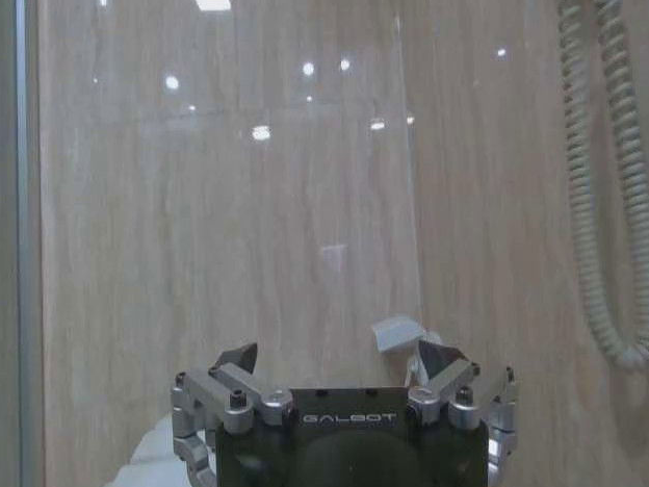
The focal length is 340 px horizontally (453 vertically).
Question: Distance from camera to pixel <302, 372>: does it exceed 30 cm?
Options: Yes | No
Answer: Yes

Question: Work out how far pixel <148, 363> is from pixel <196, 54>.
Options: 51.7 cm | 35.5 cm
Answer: 51.7 cm

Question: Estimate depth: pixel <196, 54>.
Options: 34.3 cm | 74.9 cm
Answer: 74.9 cm

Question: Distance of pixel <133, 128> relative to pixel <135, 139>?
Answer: 2.0 cm

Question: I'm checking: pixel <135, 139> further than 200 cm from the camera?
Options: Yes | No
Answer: No

